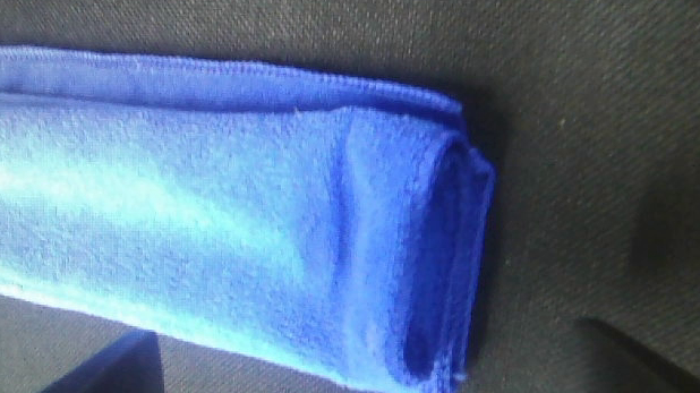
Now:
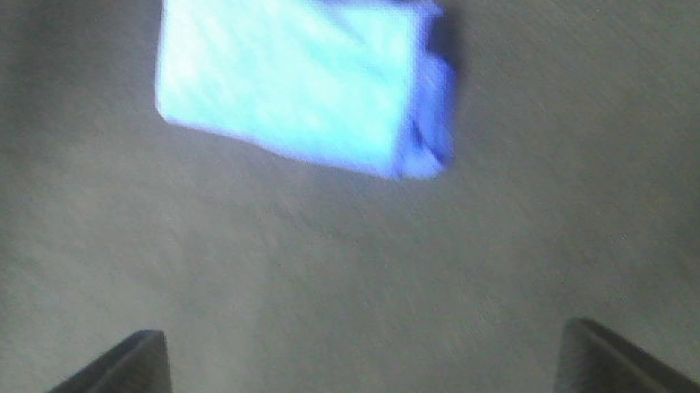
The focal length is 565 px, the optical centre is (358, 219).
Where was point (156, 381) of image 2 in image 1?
on the gripper
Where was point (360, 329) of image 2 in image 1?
out of view
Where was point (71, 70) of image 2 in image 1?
out of view
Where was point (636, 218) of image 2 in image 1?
out of view
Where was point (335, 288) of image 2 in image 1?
out of view
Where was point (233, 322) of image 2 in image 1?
out of view
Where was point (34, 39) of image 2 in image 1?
out of view
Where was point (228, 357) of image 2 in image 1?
out of view
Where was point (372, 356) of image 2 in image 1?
out of view
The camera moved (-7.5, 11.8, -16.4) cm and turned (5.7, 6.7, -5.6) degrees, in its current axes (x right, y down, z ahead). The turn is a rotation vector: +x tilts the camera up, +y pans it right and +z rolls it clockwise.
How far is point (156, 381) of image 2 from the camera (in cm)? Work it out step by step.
Same point in image 1: it moves with the camera, so can't triangulate
Depth by eye ≈ 11.2 cm
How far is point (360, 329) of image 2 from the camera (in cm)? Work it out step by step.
Same point in image 1: out of view, so can't triangulate
Depth by eye ≈ 36.7 cm
